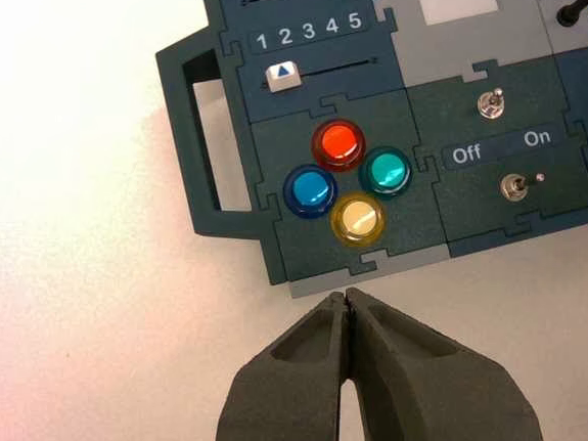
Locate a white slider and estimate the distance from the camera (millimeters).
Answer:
(281, 77), 269 millimeters

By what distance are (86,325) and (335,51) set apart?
24.7 centimetres

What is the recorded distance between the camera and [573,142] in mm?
269

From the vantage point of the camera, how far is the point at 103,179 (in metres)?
0.321

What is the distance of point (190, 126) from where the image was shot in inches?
10.85

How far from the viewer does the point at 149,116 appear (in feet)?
1.071

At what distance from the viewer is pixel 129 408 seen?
0.304 metres

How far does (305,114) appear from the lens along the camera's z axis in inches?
10.75

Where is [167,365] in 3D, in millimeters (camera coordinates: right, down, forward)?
(-87, 100, 307)

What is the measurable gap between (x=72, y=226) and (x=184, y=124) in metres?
0.116

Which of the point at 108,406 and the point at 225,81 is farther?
the point at 108,406

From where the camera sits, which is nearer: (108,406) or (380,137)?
(380,137)

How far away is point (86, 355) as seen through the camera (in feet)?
1.009

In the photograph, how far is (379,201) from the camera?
0.267m

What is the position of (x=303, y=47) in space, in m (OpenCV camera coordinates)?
(0.006, -0.107, 0.277)

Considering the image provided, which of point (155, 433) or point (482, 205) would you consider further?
point (155, 433)

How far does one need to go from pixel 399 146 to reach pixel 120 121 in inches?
7.81

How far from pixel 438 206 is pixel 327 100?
93 millimetres
